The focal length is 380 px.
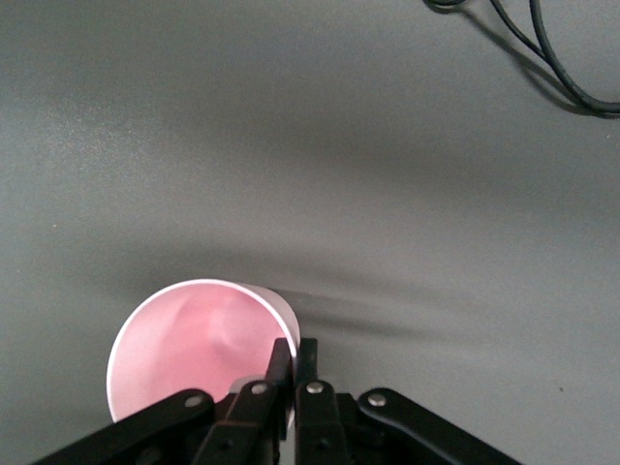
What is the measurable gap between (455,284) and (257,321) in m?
0.120

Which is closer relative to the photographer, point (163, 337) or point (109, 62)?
point (163, 337)

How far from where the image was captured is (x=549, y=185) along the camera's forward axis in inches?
8.70

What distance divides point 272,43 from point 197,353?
0.184 metres

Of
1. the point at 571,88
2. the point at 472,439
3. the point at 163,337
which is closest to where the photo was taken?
the point at 472,439

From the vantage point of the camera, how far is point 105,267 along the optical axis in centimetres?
22.8

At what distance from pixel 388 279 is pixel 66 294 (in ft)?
0.649

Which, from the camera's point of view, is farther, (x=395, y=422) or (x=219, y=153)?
(x=219, y=153)

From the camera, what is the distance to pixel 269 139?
0.733ft

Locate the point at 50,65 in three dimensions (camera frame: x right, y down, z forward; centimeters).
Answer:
(-15.9, -10.2, 22.5)

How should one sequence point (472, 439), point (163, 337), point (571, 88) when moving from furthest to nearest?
point (571, 88) > point (163, 337) > point (472, 439)

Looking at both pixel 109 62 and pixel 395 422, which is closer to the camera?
pixel 395 422

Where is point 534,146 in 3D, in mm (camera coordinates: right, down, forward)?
(131, -52, 221)

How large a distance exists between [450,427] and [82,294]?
22.1cm

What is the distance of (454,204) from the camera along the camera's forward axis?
222mm

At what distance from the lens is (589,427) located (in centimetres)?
22.5

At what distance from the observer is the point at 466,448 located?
9.1 cm

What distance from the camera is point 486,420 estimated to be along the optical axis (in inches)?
8.90

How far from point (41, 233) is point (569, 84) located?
0.325m

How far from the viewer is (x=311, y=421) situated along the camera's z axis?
98 mm

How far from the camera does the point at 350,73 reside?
8.72 inches

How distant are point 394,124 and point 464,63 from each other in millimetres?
55

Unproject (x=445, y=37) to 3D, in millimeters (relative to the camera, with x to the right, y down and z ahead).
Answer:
(78, -116, 220)
